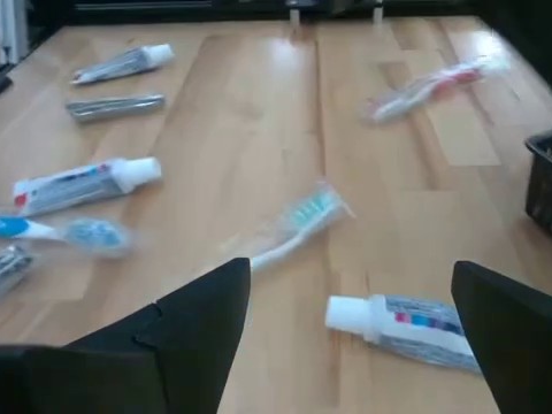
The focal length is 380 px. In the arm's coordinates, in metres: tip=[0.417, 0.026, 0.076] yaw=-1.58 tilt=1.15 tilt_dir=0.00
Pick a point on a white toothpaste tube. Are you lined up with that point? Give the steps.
White toothpaste tube: pixel (401, 322)
Spot straight below the gripper: (349, 387)
Error right in the picture ≈ 0.025 m
Error up in the picture ≈ 0.022 m
Picture right, in the arm's axes = (cos(yaw), sin(yaw)) = (cos(-1.58), sin(-1.58)) = (-0.009, -1.000)
Picture up, in the arm's axes = (-sin(yaw), cos(yaw)) = (1.000, -0.009)
Move = error right × picture right + error up × picture up = 0.025 × (-0.009, -1.000) + 0.022 × (1.000, -0.009) = (0.022, -0.025) m
Goal = tip + move = (0.417, 0.026) + (0.022, -0.025) = (0.439, 0.001) m
Length of the move = √(0.022² + (-0.025)²) = 0.033 m
Lined up (within 0.02 m)? 0.033 ≥ 0.02, so no
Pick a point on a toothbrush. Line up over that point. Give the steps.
Toothbrush: pixel (298, 224)
Spot straight below the gripper: (349, 387)
Error right in the picture ≈ -0.027 m
Error up in the picture ≈ 0.089 m
Picture right, in the arm's axes = (cos(yaw), sin(yaw)) = (cos(-1.58), sin(-1.58)) = (-0.009, -1.000)
Picture up, in the arm's axes = (-sin(yaw), cos(yaw)) = (1.000, -0.009)
Move = error right × picture right + error up × picture up = -0.027 × (-0.009, -1.000) + 0.089 × (1.000, -0.009) = (0.089, 0.026) m
Goal = tip + move = (0.417, 0.026) + (0.089, 0.026) = (0.506, 0.052) m
Length of the move = √(0.089² + 0.026²) = 0.093 m
Lined up before the move (within 0.02 m)? 0.093 ≥ 0.02, so no
